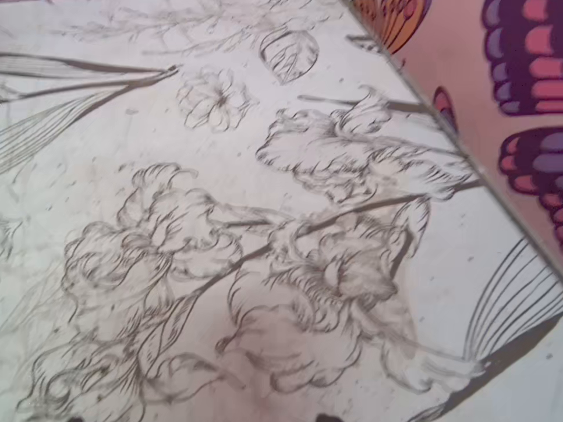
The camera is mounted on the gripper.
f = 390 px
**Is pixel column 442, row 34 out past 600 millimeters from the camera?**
nope

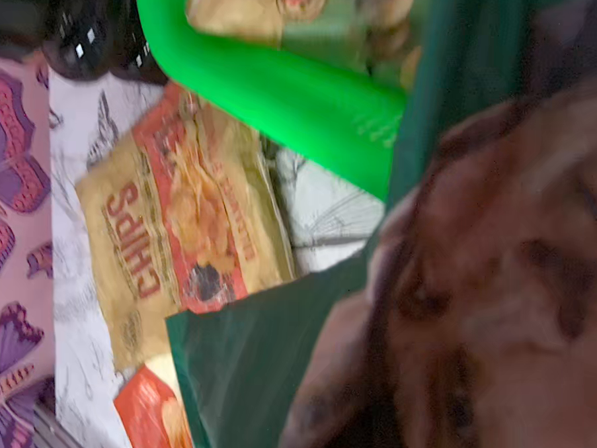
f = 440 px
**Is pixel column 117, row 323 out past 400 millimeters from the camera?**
yep

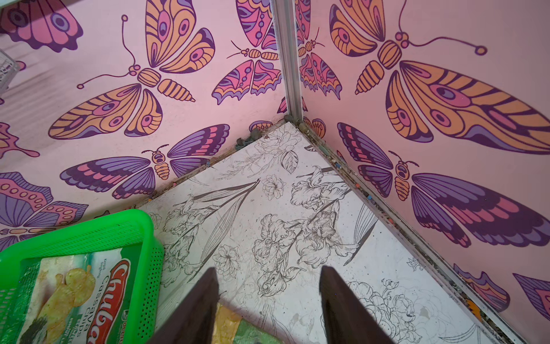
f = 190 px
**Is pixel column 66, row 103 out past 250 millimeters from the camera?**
yep

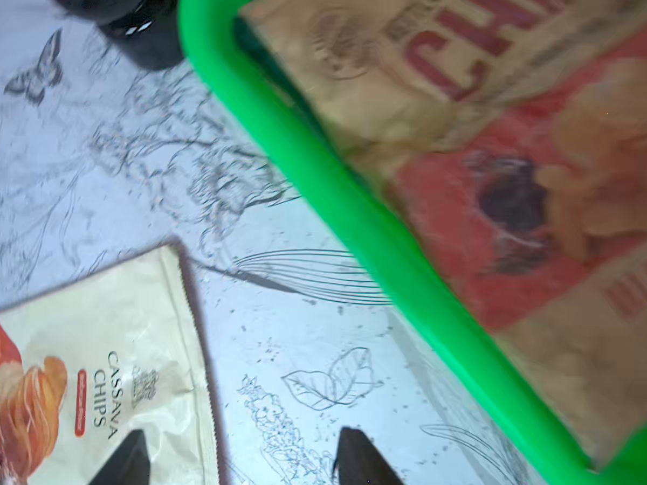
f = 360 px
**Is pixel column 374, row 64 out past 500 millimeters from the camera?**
nope

